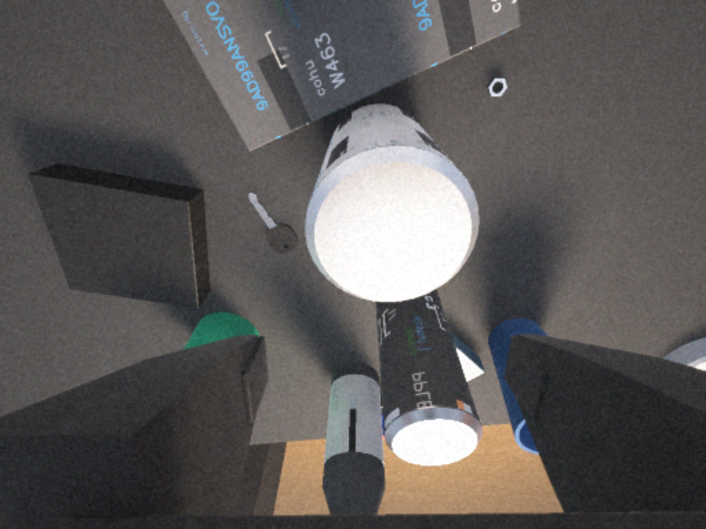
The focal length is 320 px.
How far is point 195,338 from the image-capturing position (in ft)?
0.917

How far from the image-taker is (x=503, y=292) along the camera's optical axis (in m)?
0.285

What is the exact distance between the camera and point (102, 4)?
18.2cm

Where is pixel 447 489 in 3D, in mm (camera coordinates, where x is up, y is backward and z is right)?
(-1483, -2130, 621)

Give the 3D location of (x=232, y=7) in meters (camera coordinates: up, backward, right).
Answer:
(0.123, -0.155, -0.058)

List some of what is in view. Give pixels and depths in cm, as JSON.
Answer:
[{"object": "bottle", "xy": [355, 442], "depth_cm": 26.7}, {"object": "key", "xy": [276, 230], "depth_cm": 25.3}, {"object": "nut", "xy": [501, 90], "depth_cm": 19.8}, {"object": "can", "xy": [389, 208], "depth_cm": 11.4}, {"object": "box", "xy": [126, 234], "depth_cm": 23.1}]

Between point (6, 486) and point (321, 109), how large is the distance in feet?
0.592

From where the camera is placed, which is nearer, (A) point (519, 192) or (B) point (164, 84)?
(B) point (164, 84)

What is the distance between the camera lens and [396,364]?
19.5 centimetres

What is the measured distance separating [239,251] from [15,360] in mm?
299

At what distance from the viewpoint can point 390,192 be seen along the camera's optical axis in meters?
0.111

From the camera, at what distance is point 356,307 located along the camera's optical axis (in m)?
0.298

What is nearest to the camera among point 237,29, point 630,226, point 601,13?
point 237,29

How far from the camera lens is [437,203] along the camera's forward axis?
0.370 ft

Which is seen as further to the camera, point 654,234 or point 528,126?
point 654,234

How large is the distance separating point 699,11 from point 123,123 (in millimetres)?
349

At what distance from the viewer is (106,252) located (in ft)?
0.785

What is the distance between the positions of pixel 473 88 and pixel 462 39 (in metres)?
0.046
